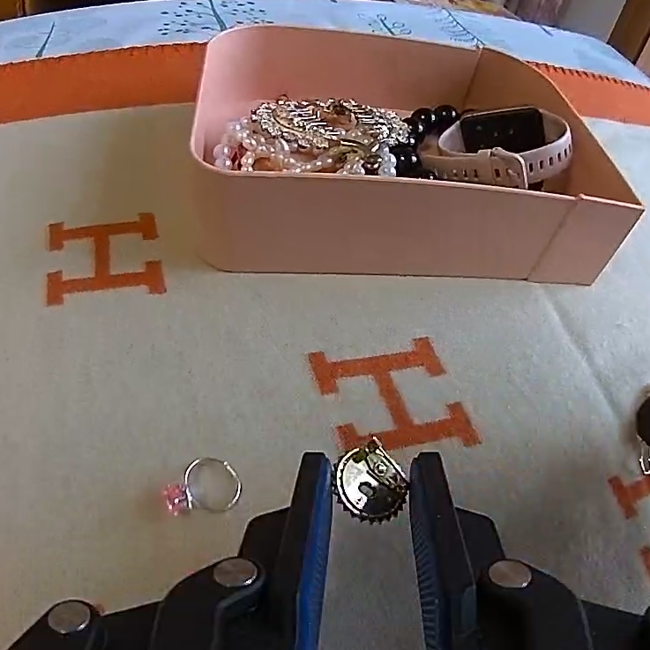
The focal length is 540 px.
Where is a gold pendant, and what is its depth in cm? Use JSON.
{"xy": [369, 493], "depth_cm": 12.7}
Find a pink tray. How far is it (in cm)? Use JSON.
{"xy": [409, 244], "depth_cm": 19.9}
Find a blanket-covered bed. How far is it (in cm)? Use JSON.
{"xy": [189, 354], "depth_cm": 17.3}
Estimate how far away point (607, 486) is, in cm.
17.5
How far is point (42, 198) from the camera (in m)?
0.200
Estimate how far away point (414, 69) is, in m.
0.268
